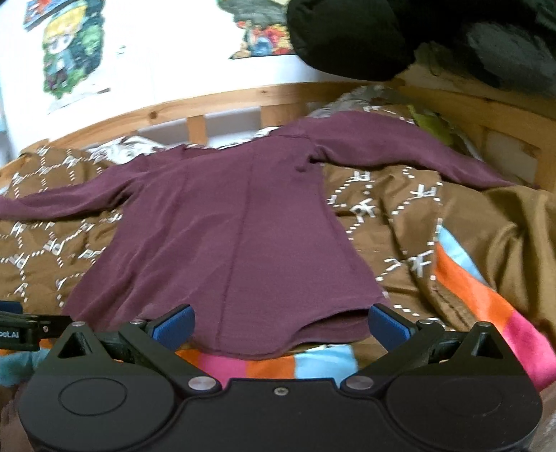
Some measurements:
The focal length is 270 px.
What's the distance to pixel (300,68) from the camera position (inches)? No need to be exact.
Roughly 26 inches
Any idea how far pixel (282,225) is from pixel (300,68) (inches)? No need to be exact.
Roughly 22 inches
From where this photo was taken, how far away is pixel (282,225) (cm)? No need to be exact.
Roughly 31 centimetres
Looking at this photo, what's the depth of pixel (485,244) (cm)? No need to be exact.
Roughly 19 centimetres
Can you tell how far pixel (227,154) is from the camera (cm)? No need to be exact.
Roughly 46 centimetres
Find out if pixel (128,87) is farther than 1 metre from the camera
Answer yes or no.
No
